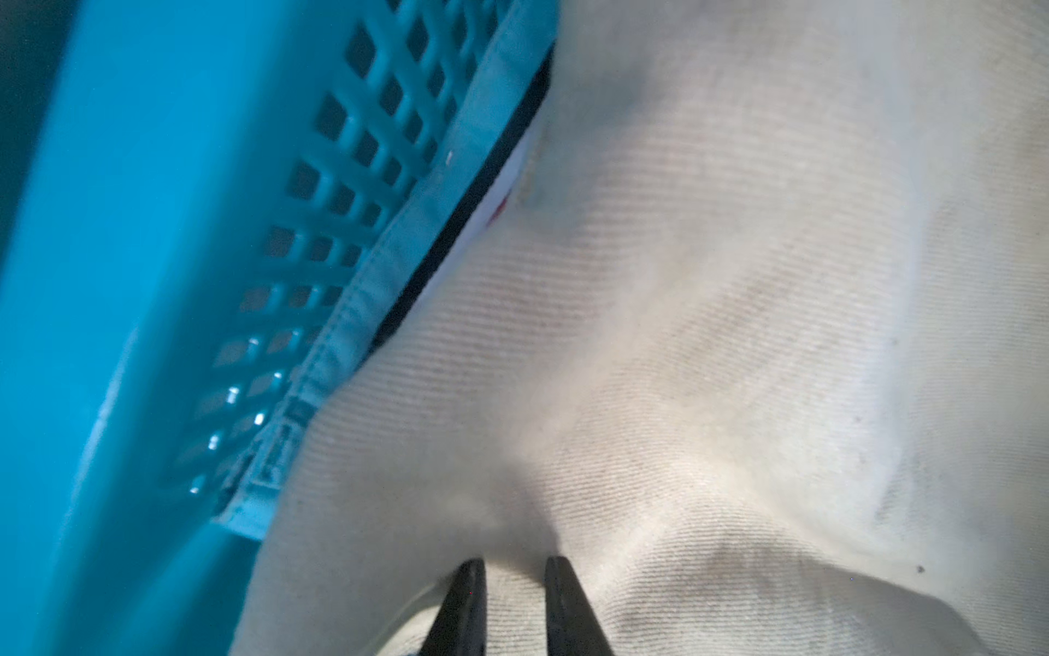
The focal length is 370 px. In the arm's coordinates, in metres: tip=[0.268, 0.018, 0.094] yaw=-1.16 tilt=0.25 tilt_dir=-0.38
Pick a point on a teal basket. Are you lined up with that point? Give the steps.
Teal basket: at (151, 274)
Going straight down, the gripper lands at: (519, 549)
Error right in the image ≈ -0.053 m
Error up in the image ≈ 0.070 m
Image right, in the arm's axes = (cos(yaw), sin(yaw)) = (cos(-1.16), sin(-1.16)) = (0.399, -0.917)
Image up, in the arm's axes = (-sin(yaw), cos(yaw)) = (0.917, 0.399)
Move = error right · image right + error up · image up = -0.053 · (0.399, -0.917) + 0.070 · (0.917, 0.399) = (0.043, 0.077) m
Goal = tip + move = (0.268, 0.018) + (0.043, 0.077) = (0.311, 0.095) m
Length of the move = √(0.043² + 0.077²) = 0.088 m
Lined up (within 0.02 m)? 0.088 ≥ 0.02, so no
